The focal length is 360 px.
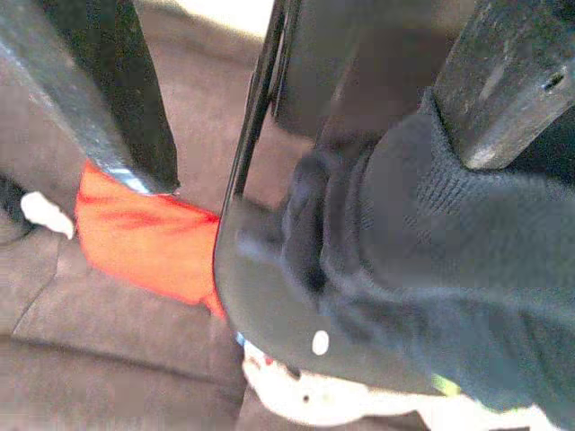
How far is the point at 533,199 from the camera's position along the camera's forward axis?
0.259 ft

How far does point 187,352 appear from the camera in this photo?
88.4 centimetres

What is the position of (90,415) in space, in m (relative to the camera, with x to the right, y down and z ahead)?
(-0.471, 0.458, 0.839)

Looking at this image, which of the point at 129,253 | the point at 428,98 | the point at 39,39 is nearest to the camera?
the point at 39,39

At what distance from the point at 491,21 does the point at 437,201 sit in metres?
0.04

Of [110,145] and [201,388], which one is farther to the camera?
[201,388]

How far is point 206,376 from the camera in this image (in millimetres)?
885

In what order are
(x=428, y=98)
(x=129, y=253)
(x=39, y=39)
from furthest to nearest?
(x=129, y=253), (x=428, y=98), (x=39, y=39)

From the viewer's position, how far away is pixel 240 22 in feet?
2.67

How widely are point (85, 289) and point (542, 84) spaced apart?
1.00 m

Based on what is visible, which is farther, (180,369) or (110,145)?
(180,369)

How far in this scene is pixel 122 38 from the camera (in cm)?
7.1

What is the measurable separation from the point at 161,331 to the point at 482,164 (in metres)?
0.93

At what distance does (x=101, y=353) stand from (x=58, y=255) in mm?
265

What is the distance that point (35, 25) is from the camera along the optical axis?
0.201 ft

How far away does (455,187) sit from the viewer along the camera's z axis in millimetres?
86

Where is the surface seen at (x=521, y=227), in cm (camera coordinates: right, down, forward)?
(5.3, 0.2, 8.2)

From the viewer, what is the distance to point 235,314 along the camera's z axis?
1.506 feet

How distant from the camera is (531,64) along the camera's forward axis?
0.06 m

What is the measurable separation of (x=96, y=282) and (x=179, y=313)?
0.22 m

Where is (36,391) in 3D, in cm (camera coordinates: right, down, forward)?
(-59.9, 40.2, 84.2)

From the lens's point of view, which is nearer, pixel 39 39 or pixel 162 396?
pixel 39 39

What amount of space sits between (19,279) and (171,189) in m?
1.01
